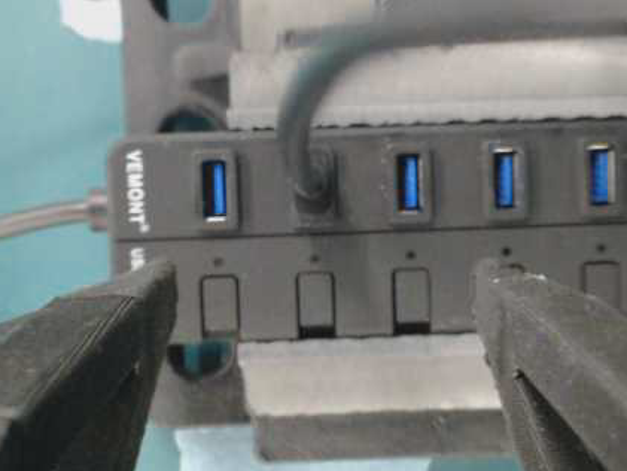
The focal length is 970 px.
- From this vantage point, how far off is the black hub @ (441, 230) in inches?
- around 8.3 in
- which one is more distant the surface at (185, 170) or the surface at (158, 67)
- the surface at (158, 67)
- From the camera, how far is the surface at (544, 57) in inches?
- around 8.3 in
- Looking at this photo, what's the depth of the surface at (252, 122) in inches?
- around 8.3 in
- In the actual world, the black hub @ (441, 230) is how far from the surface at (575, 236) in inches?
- around 1.2 in
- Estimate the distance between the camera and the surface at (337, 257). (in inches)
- around 8.3 in
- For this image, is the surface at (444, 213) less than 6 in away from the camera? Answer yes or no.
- no
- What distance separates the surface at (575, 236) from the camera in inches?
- around 8.3 in
